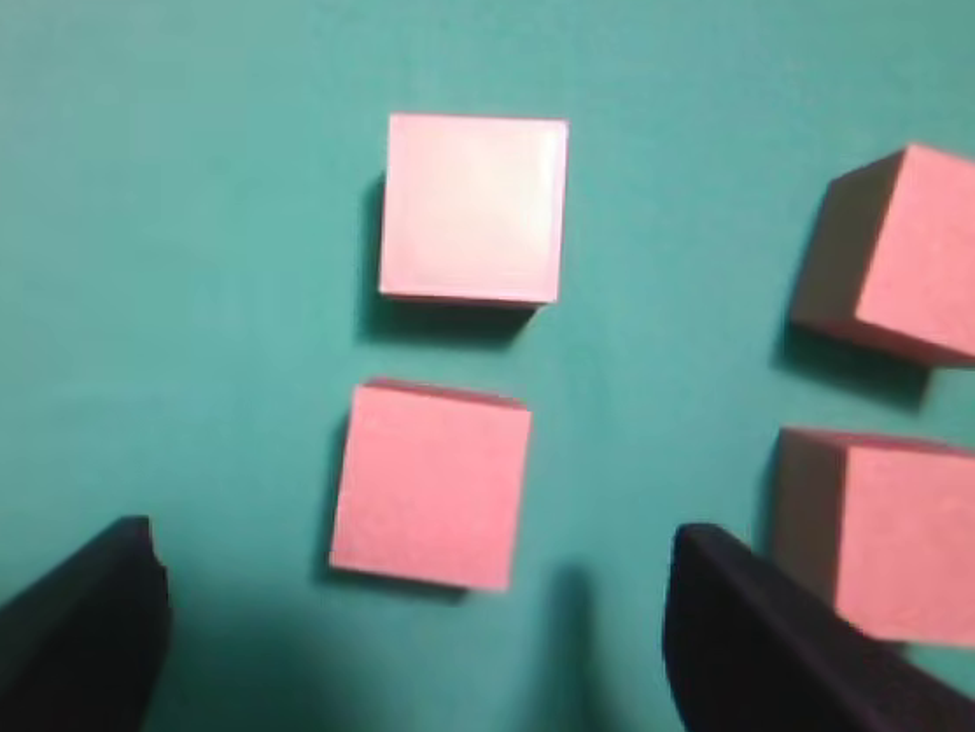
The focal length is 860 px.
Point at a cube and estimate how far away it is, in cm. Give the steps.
Position in the image: (431, 484)
Edge pixels: (339, 473), (520, 497)
Apparent size = sqrt((520 - 339)^2 + (497 - 473)^2) = 183 px
Physical size ≈ 3.1 cm
Depth = focal length * physical size / apparent size = 860 * 3.1 / 183 = 14.6 cm
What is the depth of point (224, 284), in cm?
18.2
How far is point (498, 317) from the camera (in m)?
0.177
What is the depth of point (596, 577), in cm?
17.5
